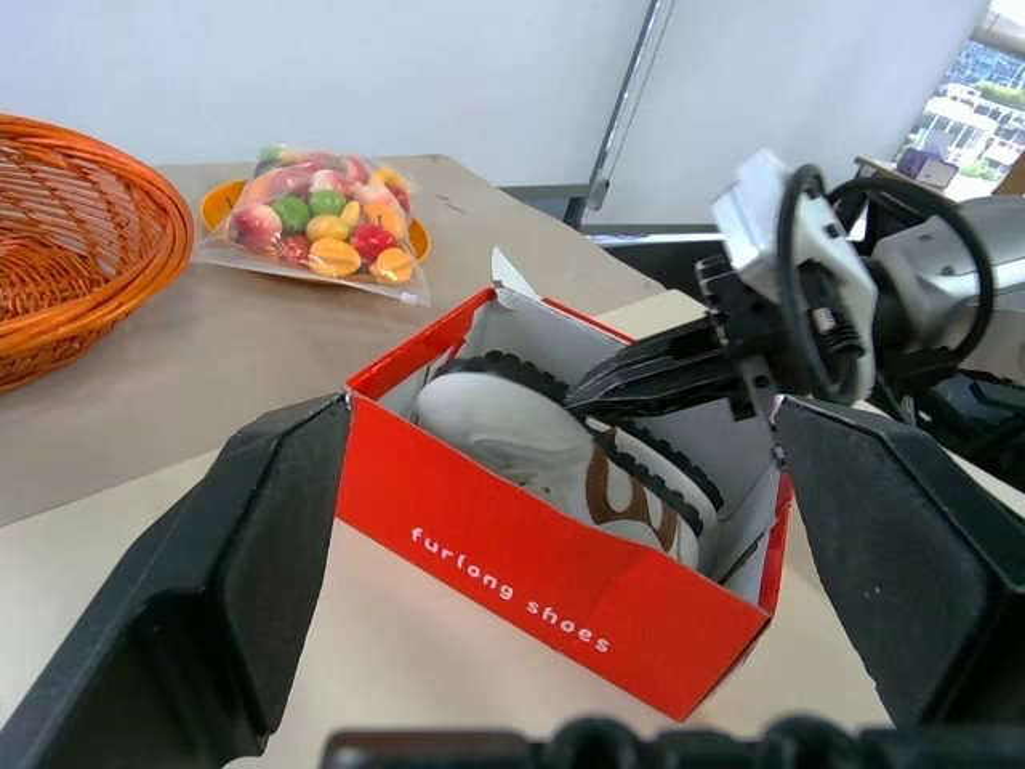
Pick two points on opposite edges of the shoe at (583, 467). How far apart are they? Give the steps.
Real size ≈ 14.1 cm
Opposite edges: (427, 384), (702, 530)
Size in the image = sqrt((702 - 427)^2 + (530 - 384)^2) = 311 px
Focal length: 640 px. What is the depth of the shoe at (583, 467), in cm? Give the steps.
Distance = focal length * real size / size in the image = 640 * 14.1 / 311 = 29.0 cm
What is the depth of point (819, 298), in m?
0.196
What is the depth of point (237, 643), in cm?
6.3
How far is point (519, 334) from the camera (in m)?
0.363
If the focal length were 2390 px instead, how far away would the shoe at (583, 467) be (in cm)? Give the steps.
Distance = focal length * real size / size in the image = 2390 * 14.1 / 311 = 108.4 cm
